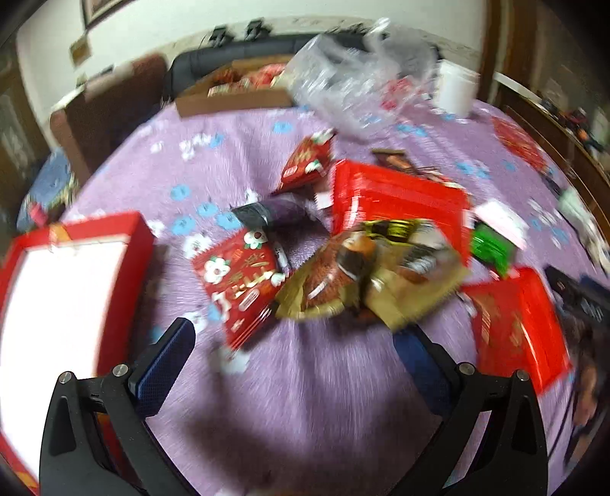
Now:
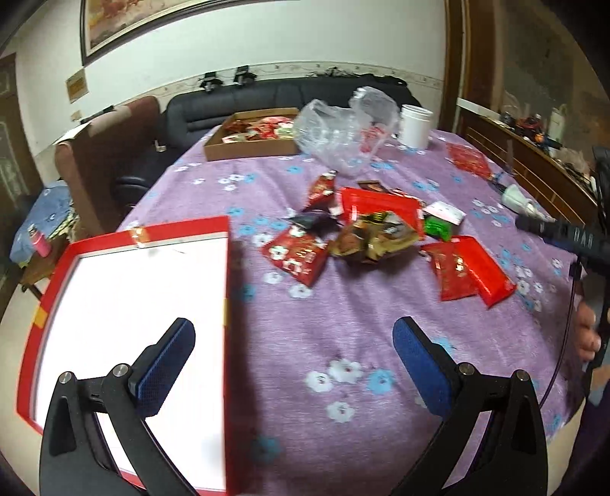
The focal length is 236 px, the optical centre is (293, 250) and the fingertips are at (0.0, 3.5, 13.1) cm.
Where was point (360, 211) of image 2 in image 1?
[365, 210]
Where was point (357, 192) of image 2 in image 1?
[366, 170]
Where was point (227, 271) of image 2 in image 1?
[110, 307]
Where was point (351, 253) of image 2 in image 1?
[325, 312]
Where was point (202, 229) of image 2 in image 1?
[109, 228]
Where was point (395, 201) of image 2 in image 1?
[430, 192]
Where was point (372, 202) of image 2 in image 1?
[390, 194]
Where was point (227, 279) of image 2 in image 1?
[106, 322]
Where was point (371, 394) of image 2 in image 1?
out of view
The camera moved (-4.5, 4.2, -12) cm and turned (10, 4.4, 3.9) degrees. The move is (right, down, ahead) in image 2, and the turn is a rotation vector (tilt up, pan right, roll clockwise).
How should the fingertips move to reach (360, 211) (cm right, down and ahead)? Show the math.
Same point in image 1: (365, 210)
Lens distortion: small
With the camera's turn undone = (365, 210) rotated by (-10, -4.4, -3.9) degrees = (343, 248)
Shift in y = 248 − 211 = 37 px
Pixels from centre = 248 − 250 = -2 px
Depth = (focal length × move down − pixels from centre × move ahead) / shift = (236 × 4.2 − (-2) × (-12)) / 37 = (991.2 − 24) / 37 = 967.2 / 37 = 26.1 cm
Right of the camera ≈ 7.7 cm
Down from the camera ≈ -4.5 cm
Offset = (right, down, depth) − fingertips = (7.7, -4.5, 26.1) − (0.0, 3.5, 13.1) = (7.7, -8.0, 13.0) cm
If I closed now, would that point be between the fingertips? no
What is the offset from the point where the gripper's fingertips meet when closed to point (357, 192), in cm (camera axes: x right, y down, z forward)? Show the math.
Same point in image 1: (366, 170)
Lens distortion: small
With the camera's turn undone = (366, 170) rotated by (-10, -4.4, -3.9) degrees = (340, 211)
Shift in y = 211 − 192 = 19 px
Pixels from centre = 211 − 250 = -39 px
Depth = (focal length × move down − pixels from centre × move ahead) / shift = (236 × 4.2 − (-39) × (-12)) / 19 = (991.2 − 468) / 19 = 523.2 / 19 = 27.5 cm
Right of the camera ≈ 7.8 cm
Down from the camera ≈ -7.1 cm
Offset = (right, down, depth) − fingertips = (7.8, -7.1, 27.5) − (0.0, 3.5, 13.1) = (7.8, -10.6, 14.4) cm
If I closed now, would that point be between the fingertips? no
